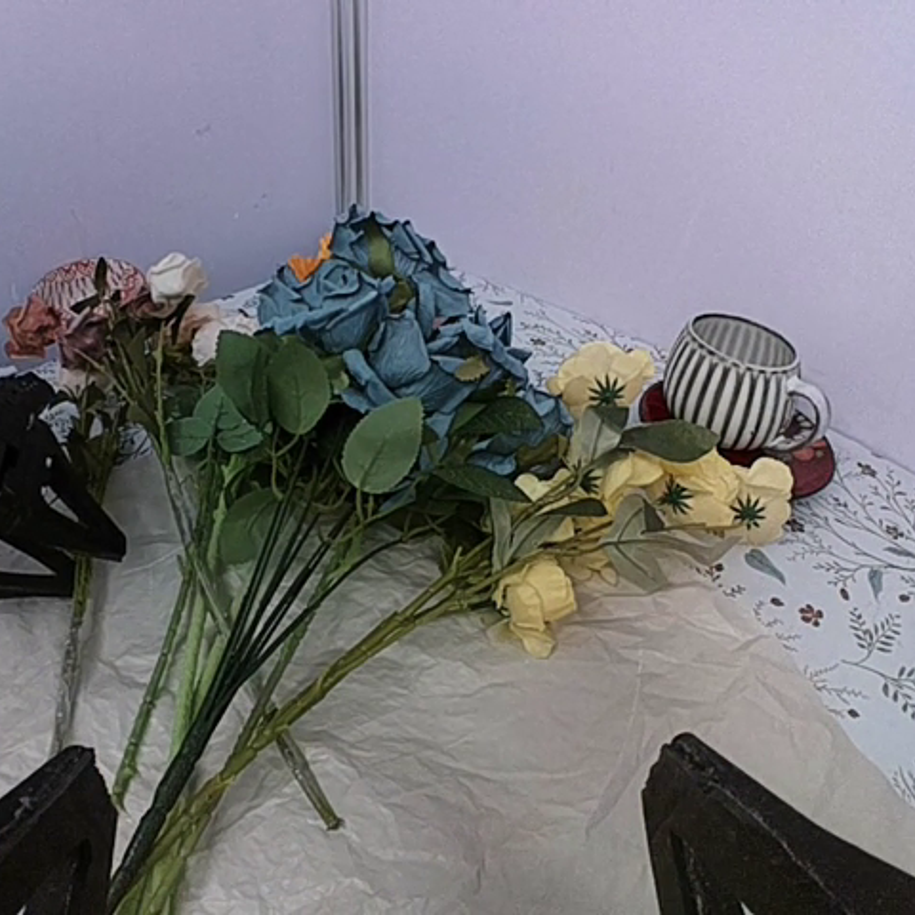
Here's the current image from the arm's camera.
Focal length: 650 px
<question>If the paper at (485,771) stays put, which way does the mug at (734,382) go to reach it, right or left?
(a) right
(b) left</question>
<answer>b</answer>
<question>With respect to the paper at (485,771), where is the mug at (734,382) in depth from the camera: closer or farther?
(a) closer
(b) farther</question>
<answer>b</answer>
<question>From the paper at (485,771), which vertical direction in the image leads to the mug at (734,382)? Choose up or down.
(a) down
(b) up</question>
<answer>b</answer>
